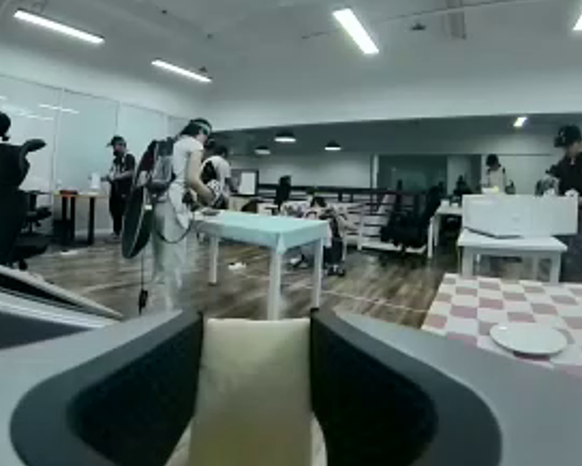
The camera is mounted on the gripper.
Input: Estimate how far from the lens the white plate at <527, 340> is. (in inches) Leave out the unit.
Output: 22.8
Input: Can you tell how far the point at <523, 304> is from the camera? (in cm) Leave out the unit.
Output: 79.3
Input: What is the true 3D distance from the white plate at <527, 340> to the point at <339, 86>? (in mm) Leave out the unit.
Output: 5245
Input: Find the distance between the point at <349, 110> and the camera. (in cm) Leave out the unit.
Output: 508.5
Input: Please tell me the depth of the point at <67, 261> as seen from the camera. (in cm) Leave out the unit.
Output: 326.4
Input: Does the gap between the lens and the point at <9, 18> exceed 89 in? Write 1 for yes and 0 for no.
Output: 1
